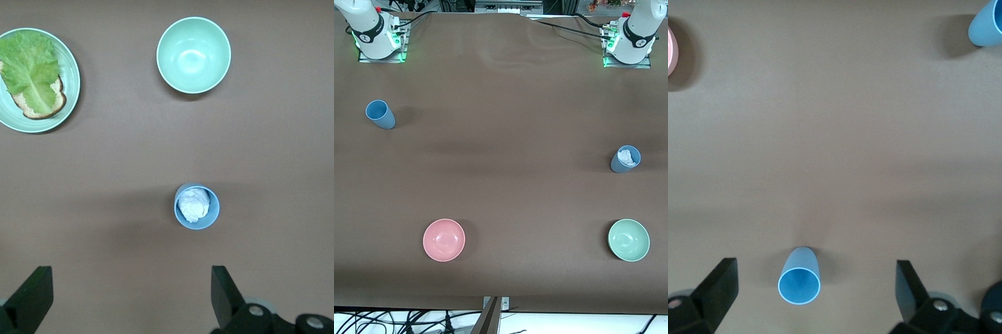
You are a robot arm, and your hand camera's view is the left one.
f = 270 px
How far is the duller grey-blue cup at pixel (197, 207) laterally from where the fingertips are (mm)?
Around 100 millimeters right.
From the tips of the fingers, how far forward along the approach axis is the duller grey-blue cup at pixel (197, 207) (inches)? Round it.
Roughly 14 inches ahead of the tips.
